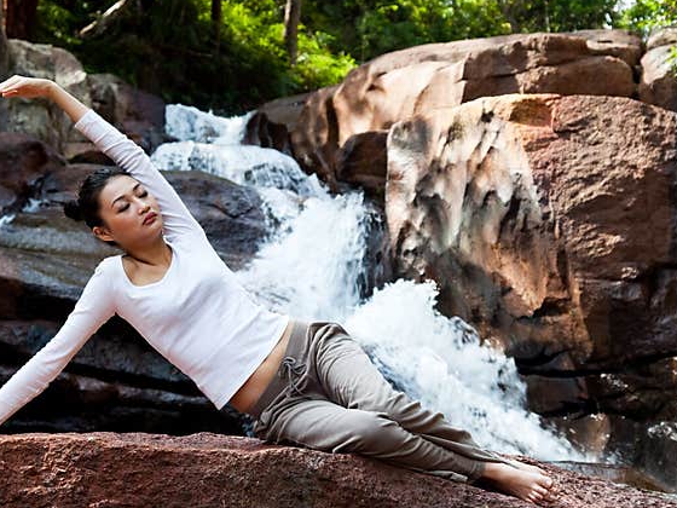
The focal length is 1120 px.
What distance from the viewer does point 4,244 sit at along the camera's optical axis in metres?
9.33

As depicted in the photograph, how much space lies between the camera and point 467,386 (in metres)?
8.78

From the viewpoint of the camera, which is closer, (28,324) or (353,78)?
(28,324)

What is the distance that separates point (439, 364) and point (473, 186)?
1.50 metres

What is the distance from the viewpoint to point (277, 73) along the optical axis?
2055 centimetres

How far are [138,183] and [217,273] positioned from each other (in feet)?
1.32

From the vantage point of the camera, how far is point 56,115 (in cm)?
1417

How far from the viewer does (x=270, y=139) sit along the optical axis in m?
15.9

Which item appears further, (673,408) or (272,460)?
(673,408)

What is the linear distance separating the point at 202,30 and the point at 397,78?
745 cm

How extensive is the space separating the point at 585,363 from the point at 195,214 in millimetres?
4166

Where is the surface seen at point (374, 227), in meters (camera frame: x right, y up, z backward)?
(0.36, 0.26, -11.29)

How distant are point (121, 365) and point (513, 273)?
3.12 m

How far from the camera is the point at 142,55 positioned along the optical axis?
19.2 metres

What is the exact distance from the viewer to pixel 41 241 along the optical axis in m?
9.42

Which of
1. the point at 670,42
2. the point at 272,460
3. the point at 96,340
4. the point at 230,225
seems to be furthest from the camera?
the point at 670,42

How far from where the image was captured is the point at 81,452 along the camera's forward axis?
10.6 ft

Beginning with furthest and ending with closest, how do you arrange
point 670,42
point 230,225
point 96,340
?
point 670,42, point 230,225, point 96,340

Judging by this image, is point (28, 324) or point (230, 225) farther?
point (230, 225)

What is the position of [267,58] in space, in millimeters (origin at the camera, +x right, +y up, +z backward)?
(-1289, 3562, -20680)

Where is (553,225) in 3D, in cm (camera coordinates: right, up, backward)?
(163, 22, -847)

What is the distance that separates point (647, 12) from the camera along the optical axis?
1979 cm

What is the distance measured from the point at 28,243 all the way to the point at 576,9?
51.1 ft
